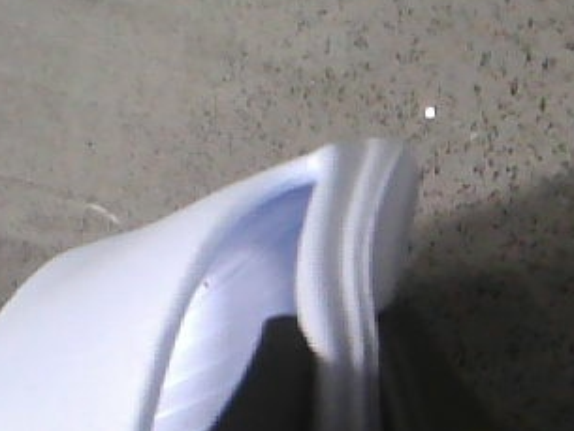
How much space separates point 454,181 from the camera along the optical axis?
11.46 inches

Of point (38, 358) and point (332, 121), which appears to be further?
point (332, 121)

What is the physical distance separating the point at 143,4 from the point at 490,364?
13.18 inches

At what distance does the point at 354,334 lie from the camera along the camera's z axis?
4.18 inches

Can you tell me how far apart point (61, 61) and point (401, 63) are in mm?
340

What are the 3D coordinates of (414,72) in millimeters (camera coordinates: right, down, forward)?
(45, -50, 318)

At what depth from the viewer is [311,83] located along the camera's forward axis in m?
0.368

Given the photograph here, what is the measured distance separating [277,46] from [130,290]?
0.809 feet

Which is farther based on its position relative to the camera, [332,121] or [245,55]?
[245,55]

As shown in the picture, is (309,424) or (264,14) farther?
(264,14)

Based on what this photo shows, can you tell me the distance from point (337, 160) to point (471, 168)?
16.8 cm

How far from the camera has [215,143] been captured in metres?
0.419

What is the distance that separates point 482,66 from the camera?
29.2 cm

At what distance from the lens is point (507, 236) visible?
0.882 ft

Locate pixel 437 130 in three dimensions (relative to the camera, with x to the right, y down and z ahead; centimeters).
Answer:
(5.0, -2.8, 30.3)

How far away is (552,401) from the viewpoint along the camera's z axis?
24.4 cm

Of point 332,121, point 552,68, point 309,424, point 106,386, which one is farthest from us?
point 332,121

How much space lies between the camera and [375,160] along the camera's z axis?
124 millimetres

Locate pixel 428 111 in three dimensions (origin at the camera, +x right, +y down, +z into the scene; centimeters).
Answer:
(4.8, -3.5, 30.8)

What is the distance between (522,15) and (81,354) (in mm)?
181

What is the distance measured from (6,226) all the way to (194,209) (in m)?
0.473

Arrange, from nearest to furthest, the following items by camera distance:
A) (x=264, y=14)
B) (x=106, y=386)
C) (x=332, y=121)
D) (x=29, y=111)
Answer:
(x=106, y=386), (x=332, y=121), (x=264, y=14), (x=29, y=111)

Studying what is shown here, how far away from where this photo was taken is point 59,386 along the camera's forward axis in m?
0.172
